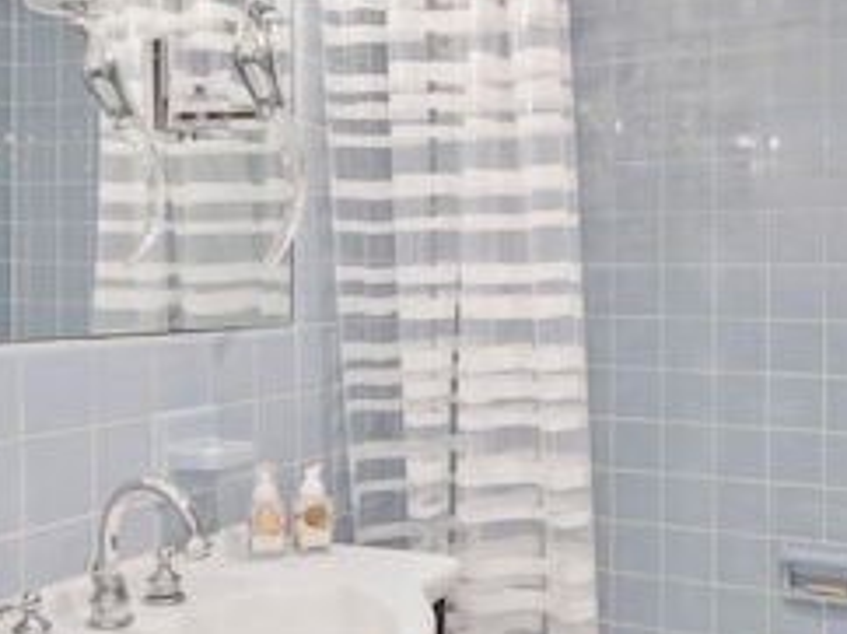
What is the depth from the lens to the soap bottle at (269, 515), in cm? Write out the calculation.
Opposite edges: (269, 465), (269, 556)
True span across the line of sight: about 14.0 cm
Apparent span = 556 - 465 = 91 px
Focal length: about 1080 px
Depth = focal length * true span / apparent span = 1080 * 14.0 / 91 = 166.2 cm
